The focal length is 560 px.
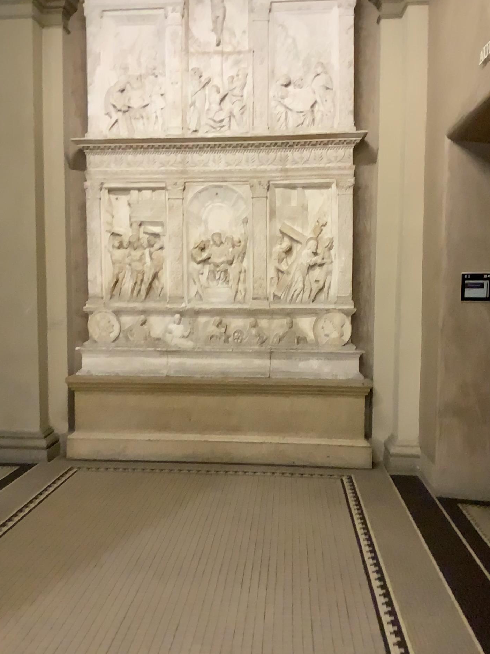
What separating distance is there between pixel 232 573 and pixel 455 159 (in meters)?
3.22

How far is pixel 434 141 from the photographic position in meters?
4.33

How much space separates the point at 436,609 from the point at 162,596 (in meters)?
1.36

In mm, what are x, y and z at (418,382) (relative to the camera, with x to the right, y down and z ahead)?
(1478, 468, 4745)

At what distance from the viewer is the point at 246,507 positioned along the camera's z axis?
4001 millimetres

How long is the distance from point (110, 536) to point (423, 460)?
2640 millimetres

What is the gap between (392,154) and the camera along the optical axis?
4976mm

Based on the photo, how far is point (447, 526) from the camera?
12.1 feet

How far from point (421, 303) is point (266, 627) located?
291cm

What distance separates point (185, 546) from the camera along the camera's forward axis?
3375mm

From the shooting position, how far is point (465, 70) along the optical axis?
352 centimetres

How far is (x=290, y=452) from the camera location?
193 inches

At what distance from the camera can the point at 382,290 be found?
4.99 metres

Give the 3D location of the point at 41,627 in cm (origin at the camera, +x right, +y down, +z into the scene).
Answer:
(-94, 139, 258)

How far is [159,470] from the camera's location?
4.75 metres

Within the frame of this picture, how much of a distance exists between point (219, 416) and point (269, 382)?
1.77 ft

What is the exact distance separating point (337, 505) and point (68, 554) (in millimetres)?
1876

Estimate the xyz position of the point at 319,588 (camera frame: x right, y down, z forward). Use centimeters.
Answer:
(39, 136, 291)
